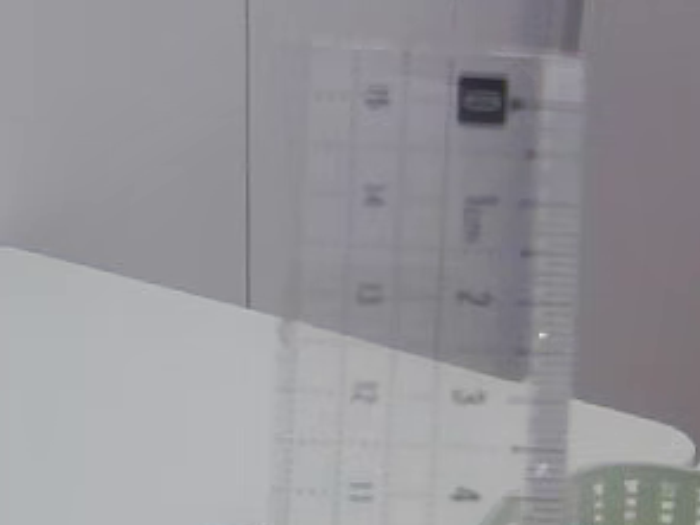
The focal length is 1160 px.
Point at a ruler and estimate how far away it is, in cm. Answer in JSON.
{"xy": [426, 329], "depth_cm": 11.6}
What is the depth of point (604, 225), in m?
1.759
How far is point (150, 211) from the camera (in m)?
1.076
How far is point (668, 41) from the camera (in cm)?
166.1
